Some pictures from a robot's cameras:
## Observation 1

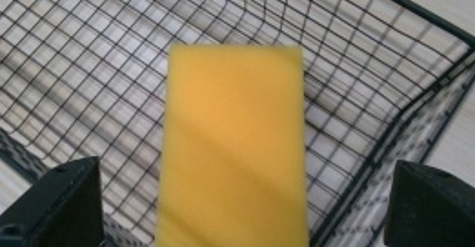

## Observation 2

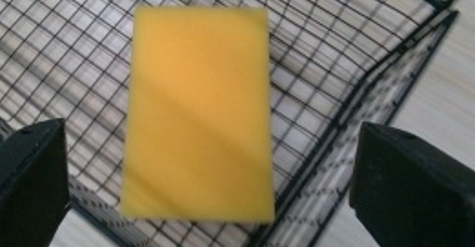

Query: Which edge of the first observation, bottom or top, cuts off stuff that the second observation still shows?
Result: Bottom
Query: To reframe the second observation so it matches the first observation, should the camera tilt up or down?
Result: Up
